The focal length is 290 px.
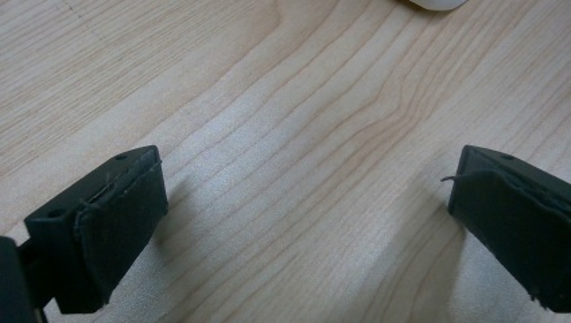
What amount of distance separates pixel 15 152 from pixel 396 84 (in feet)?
0.496

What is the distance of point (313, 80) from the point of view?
12.1cm

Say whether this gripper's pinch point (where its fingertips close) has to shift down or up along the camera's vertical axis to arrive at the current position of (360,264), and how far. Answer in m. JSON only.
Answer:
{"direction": "down", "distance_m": 0.032}

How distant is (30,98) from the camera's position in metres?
0.117

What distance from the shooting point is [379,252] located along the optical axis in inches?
3.87

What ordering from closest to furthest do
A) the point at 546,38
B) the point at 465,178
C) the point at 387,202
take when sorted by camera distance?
the point at 465,178 < the point at 387,202 < the point at 546,38

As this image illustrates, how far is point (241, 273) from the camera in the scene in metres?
0.095

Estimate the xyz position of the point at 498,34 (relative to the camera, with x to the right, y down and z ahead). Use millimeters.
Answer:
(97, -58, 131)

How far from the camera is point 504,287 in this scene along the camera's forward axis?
9.4 cm

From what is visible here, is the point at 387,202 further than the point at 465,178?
Yes

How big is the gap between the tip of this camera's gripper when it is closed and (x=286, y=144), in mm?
13

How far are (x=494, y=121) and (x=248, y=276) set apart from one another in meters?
0.109

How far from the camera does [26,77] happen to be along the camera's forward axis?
0.396 ft

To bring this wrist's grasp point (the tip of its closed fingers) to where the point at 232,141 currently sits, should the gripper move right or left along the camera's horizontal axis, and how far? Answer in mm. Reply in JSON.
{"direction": "left", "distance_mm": 30}

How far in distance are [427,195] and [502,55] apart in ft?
0.247

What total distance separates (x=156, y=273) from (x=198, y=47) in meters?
0.092

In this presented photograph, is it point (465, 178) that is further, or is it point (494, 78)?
point (494, 78)

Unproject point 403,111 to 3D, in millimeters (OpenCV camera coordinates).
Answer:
(47, -20, 117)

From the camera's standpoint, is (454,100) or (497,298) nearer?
(497,298)

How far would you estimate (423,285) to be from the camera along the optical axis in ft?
0.312

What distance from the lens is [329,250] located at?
0.098m

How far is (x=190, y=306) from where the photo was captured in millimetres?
92

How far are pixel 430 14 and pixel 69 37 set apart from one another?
164mm

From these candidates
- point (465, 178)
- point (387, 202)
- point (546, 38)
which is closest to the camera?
point (465, 178)

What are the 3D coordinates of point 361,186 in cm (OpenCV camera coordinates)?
(2.7, 0.9, 10.6)

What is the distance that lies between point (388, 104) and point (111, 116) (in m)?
0.111

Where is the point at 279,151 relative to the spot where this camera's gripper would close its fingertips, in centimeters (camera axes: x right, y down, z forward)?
(-1.2, -0.6, -0.1)
